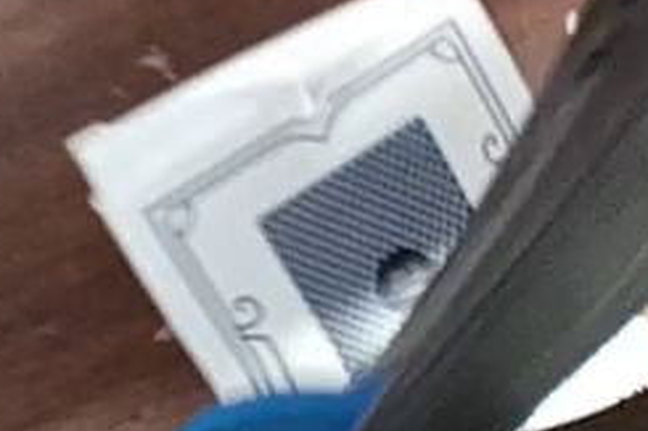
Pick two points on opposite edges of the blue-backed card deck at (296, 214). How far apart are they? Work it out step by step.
Real size ≈ 6.3 cm
Endpoints: (151, 290), (527, 95)
Size in the image = √((527 − 151)² + (290 − 95)²) = 424 px
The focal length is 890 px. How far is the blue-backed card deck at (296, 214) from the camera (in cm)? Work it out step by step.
Depth = focal length × real size ÷ size in the image = 890 × 6.3 ÷ 424 = 13.2 cm
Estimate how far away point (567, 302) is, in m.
0.06
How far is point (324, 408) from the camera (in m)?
0.09
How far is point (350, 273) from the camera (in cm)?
12.8
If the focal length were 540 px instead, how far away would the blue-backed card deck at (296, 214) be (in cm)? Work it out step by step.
Depth = focal length × real size ÷ size in the image = 540 × 6.3 ÷ 424 = 8.0 cm
